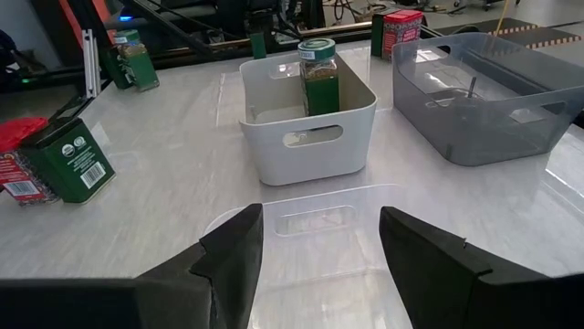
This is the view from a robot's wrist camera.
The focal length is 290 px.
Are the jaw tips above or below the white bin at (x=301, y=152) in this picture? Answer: In the picture, the jaw tips are below the white bin at (x=301, y=152).
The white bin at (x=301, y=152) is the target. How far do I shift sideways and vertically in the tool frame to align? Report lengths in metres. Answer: The alignment correction needed for the white bin at (x=301, y=152) in gripper coordinates is 0.002 m left and 0.037 m down.
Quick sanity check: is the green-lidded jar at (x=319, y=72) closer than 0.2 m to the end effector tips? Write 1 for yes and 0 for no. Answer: 0
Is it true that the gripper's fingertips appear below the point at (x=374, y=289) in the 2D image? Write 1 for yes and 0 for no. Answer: 0.
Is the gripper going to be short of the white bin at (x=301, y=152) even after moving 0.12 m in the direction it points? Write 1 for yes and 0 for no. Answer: 1
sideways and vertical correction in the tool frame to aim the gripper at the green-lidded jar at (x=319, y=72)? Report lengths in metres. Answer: The gripper should go 0.021 m right and 0.036 m up.
